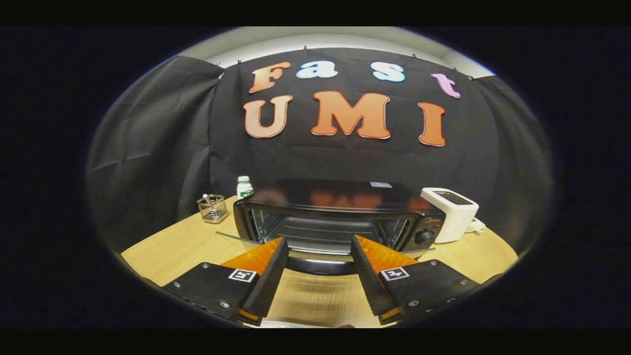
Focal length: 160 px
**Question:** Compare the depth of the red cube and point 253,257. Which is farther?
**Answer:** Red cube not visible

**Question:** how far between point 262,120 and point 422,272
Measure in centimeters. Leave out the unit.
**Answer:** 87.4

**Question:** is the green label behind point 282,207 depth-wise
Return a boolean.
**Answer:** True

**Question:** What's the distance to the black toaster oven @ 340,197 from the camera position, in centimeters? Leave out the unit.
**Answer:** 28.0

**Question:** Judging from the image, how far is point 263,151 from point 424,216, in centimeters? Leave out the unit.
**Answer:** 76.4

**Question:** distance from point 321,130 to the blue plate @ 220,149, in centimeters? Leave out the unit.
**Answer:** Not visible

